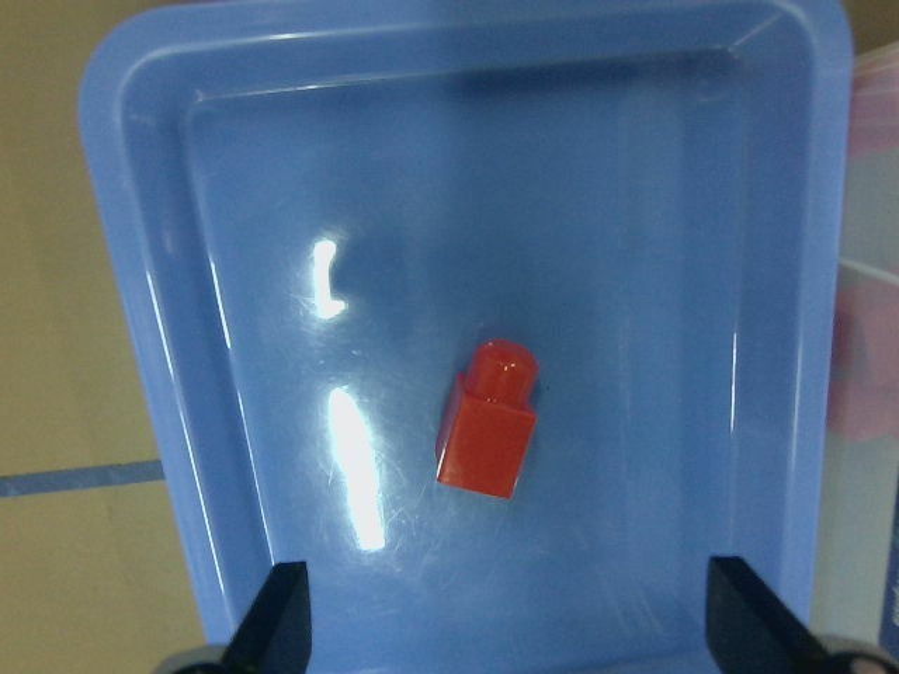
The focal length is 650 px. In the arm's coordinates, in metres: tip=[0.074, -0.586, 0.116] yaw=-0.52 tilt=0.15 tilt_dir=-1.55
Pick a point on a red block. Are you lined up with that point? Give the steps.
Red block: at (488, 417)
Spot straight below the gripper: (468, 432)
Error right in the image ≈ 0.007 m
Error up in the image ≈ 0.005 m
Image right, in the arm's axes = (cos(yaw), sin(yaw)) = (cos(-0.52), sin(-0.52)) = (0.868, -0.497)
Image up, in the arm's axes = (-sin(yaw), cos(yaw)) = (0.497, 0.868)
Move = error right * image right + error up * image up = 0.007 * (0.868, -0.497) + 0.005 * (0.497, 0.868) = (0.009, 0.001) m
Target = tip + move = (0.074, -0.586) + (0.009, 0.001) = (0.083, -0.585) m
Distance to move = sqrt(0.009^2 + 0.001^2) = 0.009 m
Lined up (within 0.02 m)? 0.009 < 0.02, so yes
